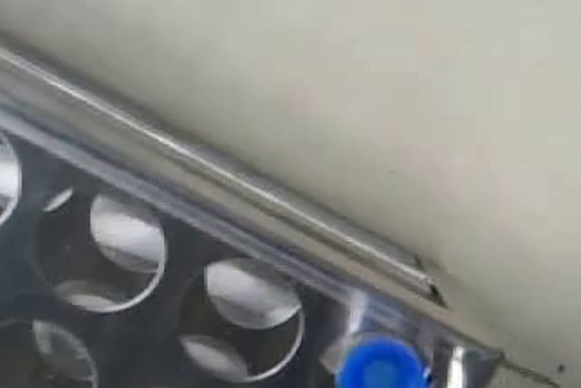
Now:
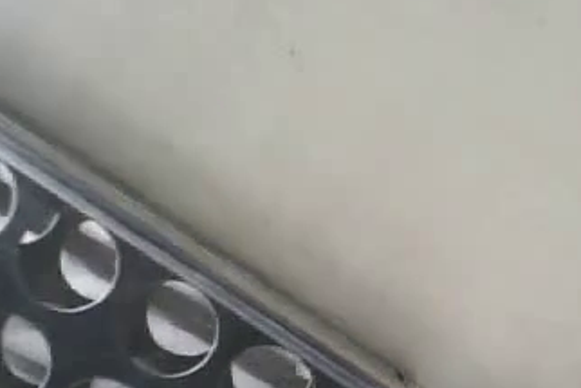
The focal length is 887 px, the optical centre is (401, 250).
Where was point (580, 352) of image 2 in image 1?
out of view
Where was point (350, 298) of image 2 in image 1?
[352, 177]
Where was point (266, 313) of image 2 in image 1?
[225, 215]
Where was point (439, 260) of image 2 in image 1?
[456, 120]
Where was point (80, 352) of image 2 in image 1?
out of view
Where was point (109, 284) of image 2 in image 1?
[14, 196]
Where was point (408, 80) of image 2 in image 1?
out of view
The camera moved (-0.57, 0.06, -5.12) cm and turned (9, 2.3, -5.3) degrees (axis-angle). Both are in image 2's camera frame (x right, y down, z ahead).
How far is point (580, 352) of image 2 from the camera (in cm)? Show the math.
In image 1: out of view, so can't triangulate
Estimated depth: about 29.2 cm
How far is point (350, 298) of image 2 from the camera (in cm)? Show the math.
In image 1: (352, 177)
Lens distortion: small
With the camera's turn undone = (352, 177) rotated by (-9, -2.3, 5.3) degrees = (317, 311)
Shift in x = 317 - 350 = -33 px
Pixels from centre = 317 - 401 = -84 px
Depth = (focal length * move right - pixels from centre * move ahead) / shift = (887 * (-0.57) - (-84) * (-5.12)) / (-33) = (-505.59 - 430.08) / (-33) = -935.67 / (-33) = 28.4 cm
